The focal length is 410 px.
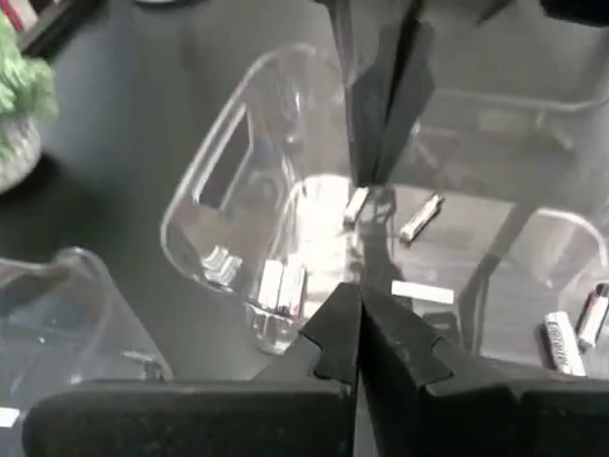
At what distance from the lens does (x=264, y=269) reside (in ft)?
0.92

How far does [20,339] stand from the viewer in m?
0.26

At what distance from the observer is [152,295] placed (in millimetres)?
275

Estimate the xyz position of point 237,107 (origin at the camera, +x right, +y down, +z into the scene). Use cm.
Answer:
(-6.0, -11.0, 37.7)

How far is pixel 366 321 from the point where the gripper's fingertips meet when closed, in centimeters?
2.6

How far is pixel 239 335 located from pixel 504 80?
333mm

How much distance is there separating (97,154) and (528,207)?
1.151ft

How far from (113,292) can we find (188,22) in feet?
1.09

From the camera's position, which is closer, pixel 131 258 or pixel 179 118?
pixel 131 258

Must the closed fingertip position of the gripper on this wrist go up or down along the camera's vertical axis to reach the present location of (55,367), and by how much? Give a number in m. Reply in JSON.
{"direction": "down", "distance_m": 0.063}

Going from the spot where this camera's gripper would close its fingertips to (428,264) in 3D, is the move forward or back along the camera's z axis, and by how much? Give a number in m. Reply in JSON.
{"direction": "forward", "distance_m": 0.168}

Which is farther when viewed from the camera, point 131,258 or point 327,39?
point 327,39

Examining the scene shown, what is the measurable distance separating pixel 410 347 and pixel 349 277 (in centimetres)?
20.7

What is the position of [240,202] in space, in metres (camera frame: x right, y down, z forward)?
(-0.048, -0.020, 0.315)

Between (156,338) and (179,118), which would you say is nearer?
(156,338)

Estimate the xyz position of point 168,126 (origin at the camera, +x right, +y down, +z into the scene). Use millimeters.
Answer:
(-121, -91, 369)

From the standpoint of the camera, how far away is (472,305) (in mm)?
259

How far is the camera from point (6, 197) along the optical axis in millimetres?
331

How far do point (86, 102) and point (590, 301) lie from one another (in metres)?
0.45

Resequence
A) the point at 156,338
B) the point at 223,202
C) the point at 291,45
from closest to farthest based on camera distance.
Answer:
the point at 156,338
the point at 223,202
the point at 291,45

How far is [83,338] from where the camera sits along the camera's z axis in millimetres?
259

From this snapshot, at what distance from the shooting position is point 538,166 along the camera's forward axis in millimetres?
320

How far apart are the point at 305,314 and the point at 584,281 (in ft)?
0.61

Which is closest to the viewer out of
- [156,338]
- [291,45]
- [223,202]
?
[156,338]

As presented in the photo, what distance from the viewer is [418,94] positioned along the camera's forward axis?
137mm

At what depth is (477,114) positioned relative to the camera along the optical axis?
35.6 cm

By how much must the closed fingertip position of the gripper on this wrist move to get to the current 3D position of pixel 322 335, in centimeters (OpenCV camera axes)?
(-1.1, -0.1, -3.7)
